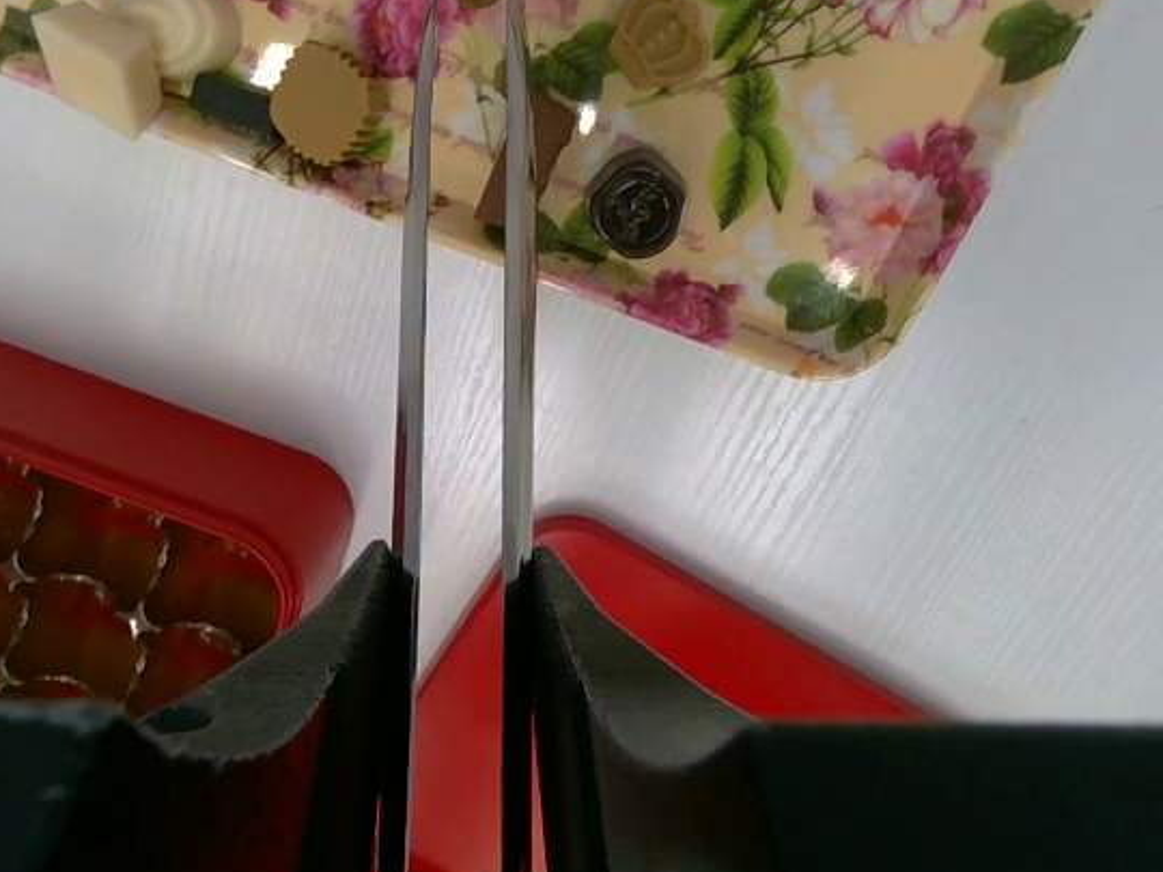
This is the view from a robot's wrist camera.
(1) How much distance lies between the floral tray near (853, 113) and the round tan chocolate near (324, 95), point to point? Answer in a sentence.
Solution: The floral tray near (853, 113) and the round tan chocolate near (324, 95) are 139 mm apart.
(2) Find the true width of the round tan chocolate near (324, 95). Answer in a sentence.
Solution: The estimated width of the round tan chocolate near (324, 95) is 27 mm.
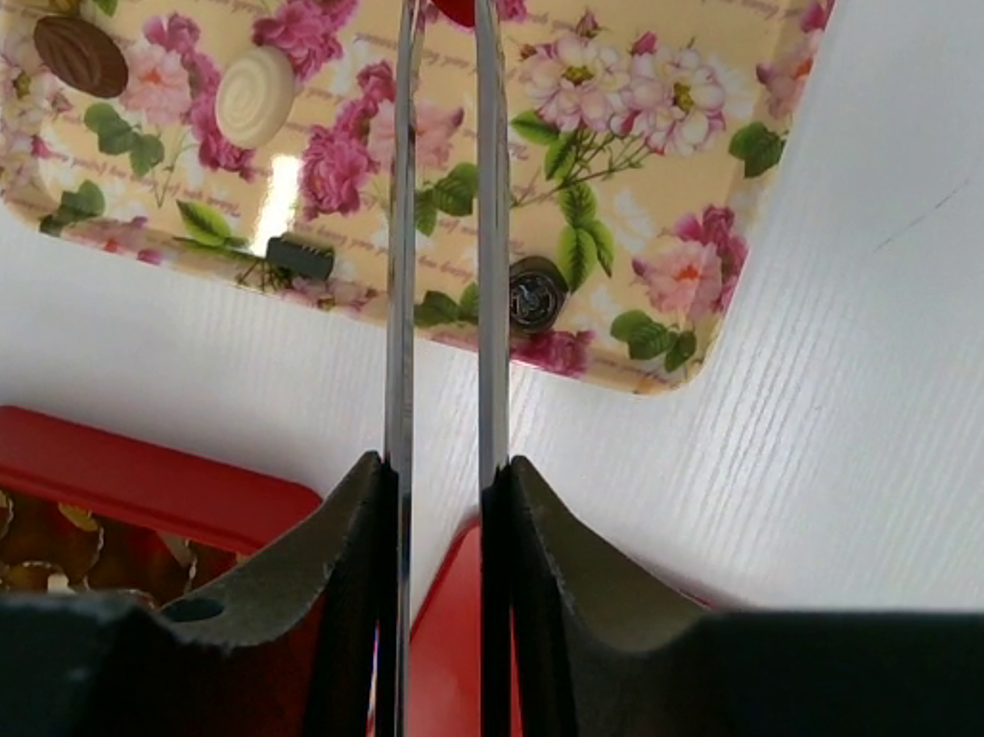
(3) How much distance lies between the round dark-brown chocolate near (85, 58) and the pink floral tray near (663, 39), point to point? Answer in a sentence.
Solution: The round dark-brown chocolate near (85, 58) and the pink floral tray near (663, 39) are 215 mm apart.
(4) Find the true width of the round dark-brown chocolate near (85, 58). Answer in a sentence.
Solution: The estimated width of the round dark-brown chocolate near (85, 58) is 24 mm.
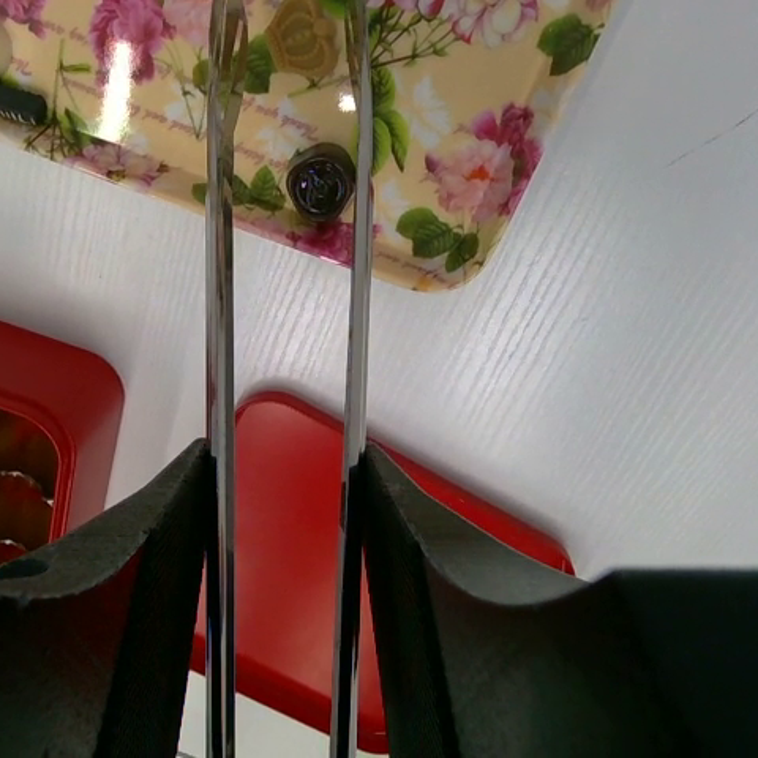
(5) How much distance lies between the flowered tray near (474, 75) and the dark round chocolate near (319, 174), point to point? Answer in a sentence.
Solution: The flowered tray near (474, 75) and the dark round chocolate near (319, 174) are 64 mm apart.
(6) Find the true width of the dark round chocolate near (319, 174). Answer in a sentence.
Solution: The estimated width of the dark round chocolate near (319, 174) is 25 mm.
